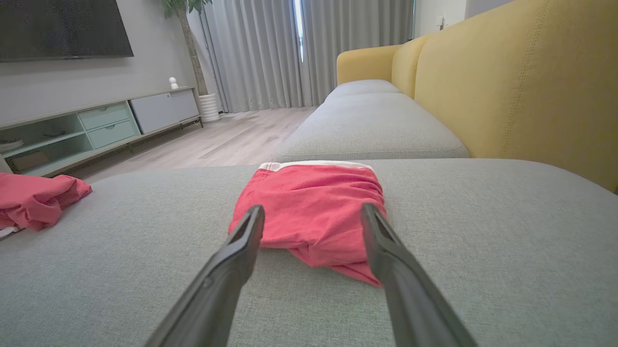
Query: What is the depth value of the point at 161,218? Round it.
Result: Its depth is about 0.35 m.
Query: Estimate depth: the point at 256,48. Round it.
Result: The point at 256,48 sits about 3.44 m away.
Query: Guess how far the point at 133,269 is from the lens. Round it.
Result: It's roughly 0.27 m from the lens.
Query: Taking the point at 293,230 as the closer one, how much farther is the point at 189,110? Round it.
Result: Depth difference is 2.57 m.
